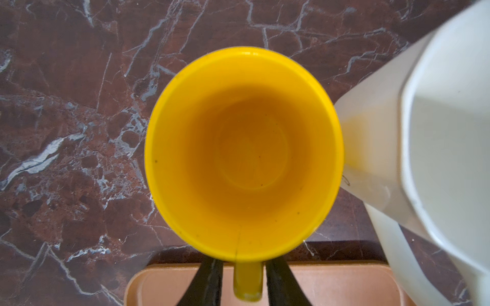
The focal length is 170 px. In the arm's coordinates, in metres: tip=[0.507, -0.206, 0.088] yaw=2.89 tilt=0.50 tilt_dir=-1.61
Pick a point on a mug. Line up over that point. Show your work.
Mug: at (244, 147)
Where the gripper would land: (242, 251)
Offset right in the image ≈ -0.003 m
Offset up in the image ≈ 0.056 m
Image right, in the arm's axes = (cos(yaw), sin(yaw)) = (cos(2.89), sin(2.89)) = (-0.969, 0.249)
Image up, in the arm's axes = (-sin(yaw), cos(yaw)) = (-0.249, -0.969)
Move = offset right · image right + offset up · image up = -0.003 · (-0.969, 0.249) + 0.056 · (-0.249, -0.969) = (-0.011, -0.055) m
Goal = tip + move = (0.507, -0.206) + (-0.011, -0.055) = (0.496, -0.261) m
Length of the move = √((-0.011)² + (-0.055)²) = 0.056 m
Lined up before the move (within 0.02 m)? 0.056 ≥ 0.02, so no
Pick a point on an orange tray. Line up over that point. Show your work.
Orange tray: at (332, 284)
Where the gripper would land: (242, 251)
Offset right in the image ≈ 0.076 m
Offset up in the image ≈ -0.061 m
Image right, in the arm's axes = (cos(yaw), sin(yaw)) = (cos(2.89), sin(2.89)) = (-0.969, 0.249)
Image up, in the arm's axes = (-sin(yaw), cos(yaw)) = (-0.249, -0.969)
Move = offset right · image right + offset up · image up = 0.076 · (-0.969, 0.249) + (-0.061) · (-0.249, -0.969) = (-0.058, 0.078) m
Goal = tip + move = (0.507, -0.206) + (-0.058, 0.078) = (0.449, -0.128) m
Length of the move = √((-0.058)² + 0.078²) = 0.097 m
Lined up before the move (within 0.02 m)? 0.097 ≥ 0.02, so no
